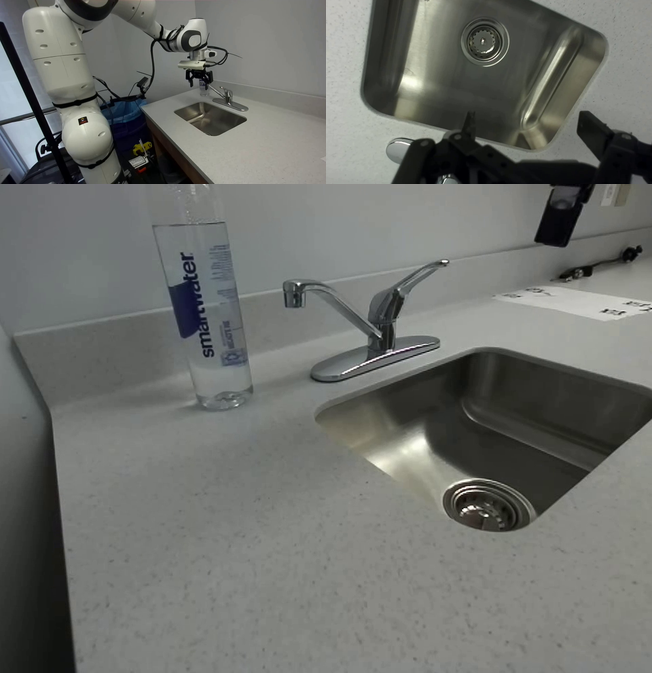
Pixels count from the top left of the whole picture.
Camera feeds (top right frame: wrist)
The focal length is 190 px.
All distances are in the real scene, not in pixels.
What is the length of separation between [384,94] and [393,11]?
17.0 centimetres

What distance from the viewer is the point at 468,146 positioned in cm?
10.6

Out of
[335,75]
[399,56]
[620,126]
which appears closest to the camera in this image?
[335,75]

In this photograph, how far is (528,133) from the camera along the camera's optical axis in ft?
1.680

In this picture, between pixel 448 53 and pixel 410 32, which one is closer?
pixel 410 32

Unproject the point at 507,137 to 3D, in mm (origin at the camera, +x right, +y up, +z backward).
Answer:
(47, -118, -497)

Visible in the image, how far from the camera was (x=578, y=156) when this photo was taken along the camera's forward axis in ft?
1.407

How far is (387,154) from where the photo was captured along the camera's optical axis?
369 mm

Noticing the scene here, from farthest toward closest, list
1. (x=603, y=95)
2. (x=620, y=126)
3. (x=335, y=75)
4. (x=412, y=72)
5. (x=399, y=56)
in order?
(x=412, y=72), (x=399, y=56), (x=620, y=126), (x=603, y=95), (x=335, y=75)

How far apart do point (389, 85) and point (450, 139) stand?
1.287 feet

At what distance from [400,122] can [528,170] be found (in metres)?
0.327

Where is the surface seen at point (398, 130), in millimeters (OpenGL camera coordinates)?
(-171, -72, -358)

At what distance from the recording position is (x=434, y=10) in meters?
0.424

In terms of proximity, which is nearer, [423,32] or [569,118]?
[569,118]

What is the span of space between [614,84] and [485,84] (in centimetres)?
28.9

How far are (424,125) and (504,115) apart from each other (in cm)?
23.9

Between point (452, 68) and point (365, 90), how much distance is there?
7.97 inches

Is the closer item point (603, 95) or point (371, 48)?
point (371, 48)

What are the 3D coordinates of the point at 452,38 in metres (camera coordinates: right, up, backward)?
(-0.087, 0.127, -0.457)

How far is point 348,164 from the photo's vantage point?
0.379 m

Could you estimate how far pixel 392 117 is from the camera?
1.158 ft

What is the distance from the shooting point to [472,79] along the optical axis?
50.3 cm

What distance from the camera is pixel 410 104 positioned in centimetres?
45.3
